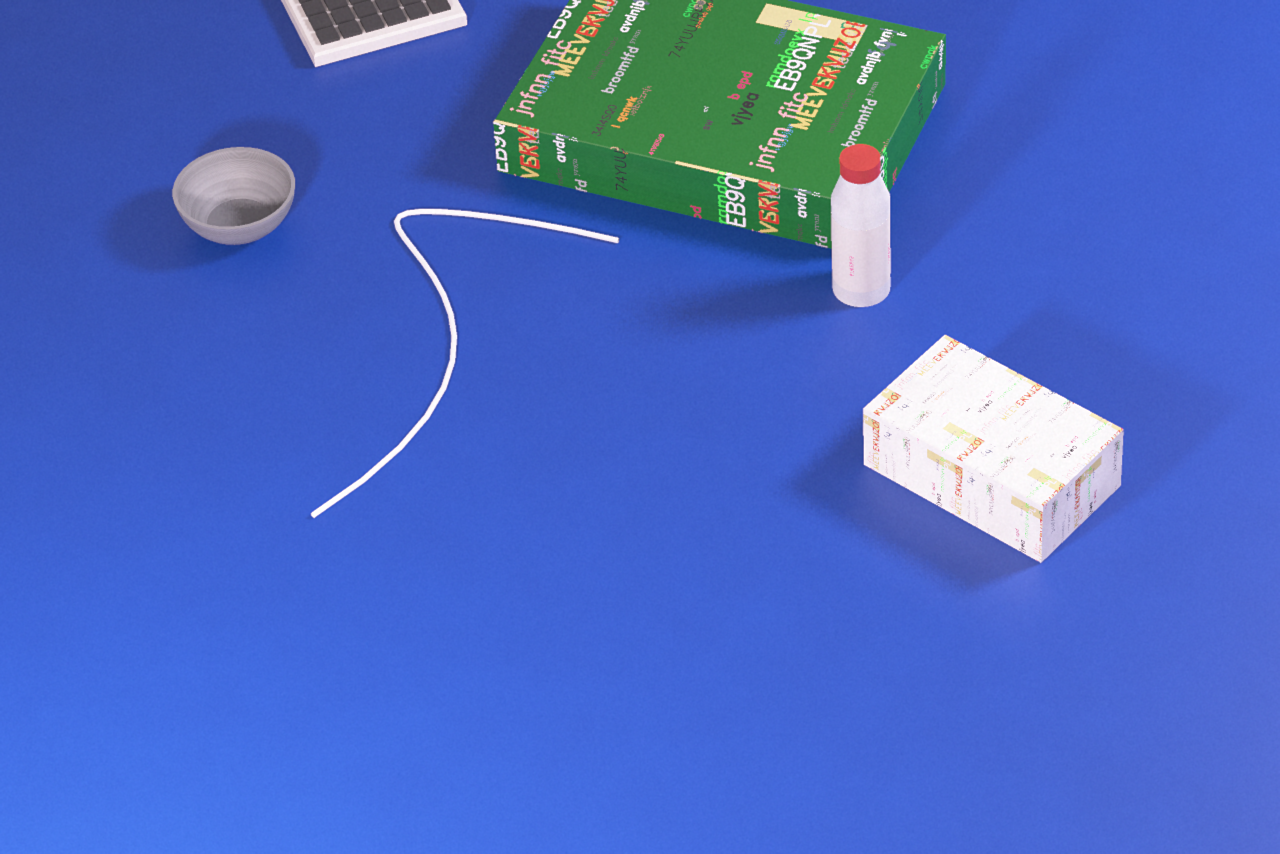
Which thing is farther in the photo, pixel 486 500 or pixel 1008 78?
pixel 1008 78

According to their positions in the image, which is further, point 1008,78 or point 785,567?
point 1008,78

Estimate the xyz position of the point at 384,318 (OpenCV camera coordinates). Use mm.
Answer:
(-194, -82, 3215)

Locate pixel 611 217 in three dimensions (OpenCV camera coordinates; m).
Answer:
(-0.022, -0.162, 3.283)

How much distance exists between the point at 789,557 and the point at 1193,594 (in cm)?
28.6

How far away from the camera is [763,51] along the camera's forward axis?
3.334 meters

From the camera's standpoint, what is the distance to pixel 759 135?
326.3 cm

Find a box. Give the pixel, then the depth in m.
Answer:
(993, 447), 3.007 m

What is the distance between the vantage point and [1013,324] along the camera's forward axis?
317.9 centimetres

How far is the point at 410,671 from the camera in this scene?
2.961 m

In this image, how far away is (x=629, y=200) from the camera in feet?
10.803

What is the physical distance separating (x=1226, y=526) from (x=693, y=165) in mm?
513

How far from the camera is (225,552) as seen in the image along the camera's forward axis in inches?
120.07

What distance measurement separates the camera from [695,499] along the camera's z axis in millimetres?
3066

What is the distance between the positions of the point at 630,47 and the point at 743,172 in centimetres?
17.5

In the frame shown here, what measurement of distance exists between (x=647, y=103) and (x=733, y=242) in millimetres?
134

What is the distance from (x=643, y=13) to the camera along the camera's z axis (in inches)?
132.80
